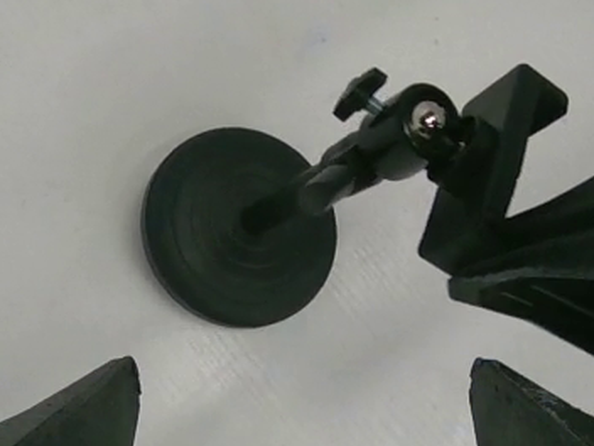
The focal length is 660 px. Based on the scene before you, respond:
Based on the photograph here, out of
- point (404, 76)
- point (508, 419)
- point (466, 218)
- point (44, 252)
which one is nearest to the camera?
point (508, 419)

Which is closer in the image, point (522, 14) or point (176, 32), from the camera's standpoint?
point (176, 32)

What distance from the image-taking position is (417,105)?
0.221m

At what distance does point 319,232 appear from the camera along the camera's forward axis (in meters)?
0.389

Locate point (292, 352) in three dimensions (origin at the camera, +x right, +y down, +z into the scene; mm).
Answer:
(-2, 75, 378)

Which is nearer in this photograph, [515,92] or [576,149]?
[515,92]

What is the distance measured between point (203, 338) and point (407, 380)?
12.4cm

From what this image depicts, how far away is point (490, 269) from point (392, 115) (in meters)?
0.059

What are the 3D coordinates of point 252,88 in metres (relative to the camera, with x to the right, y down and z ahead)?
(-0.027, -0.080, 0.412)

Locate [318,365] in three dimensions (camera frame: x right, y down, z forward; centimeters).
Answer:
(1.2, 8.3, 38.0)

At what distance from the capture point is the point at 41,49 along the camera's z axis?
1.275 ft

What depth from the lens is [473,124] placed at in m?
0.229

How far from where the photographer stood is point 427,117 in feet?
0.725

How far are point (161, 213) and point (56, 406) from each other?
26.5cm

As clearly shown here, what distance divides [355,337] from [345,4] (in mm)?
213

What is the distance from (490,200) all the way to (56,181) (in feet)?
0.827

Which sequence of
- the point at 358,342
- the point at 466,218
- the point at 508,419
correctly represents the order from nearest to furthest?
the point at 508,419 < the point at 466,218 < the point at 358,342

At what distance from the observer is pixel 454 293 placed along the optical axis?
231mm

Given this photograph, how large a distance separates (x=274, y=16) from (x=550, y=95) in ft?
0.762

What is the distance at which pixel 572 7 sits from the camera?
481 millimetres

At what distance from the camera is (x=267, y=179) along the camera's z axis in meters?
0.386

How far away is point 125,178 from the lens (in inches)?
15.02

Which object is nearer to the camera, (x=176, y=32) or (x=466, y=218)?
(x=466, y=218)
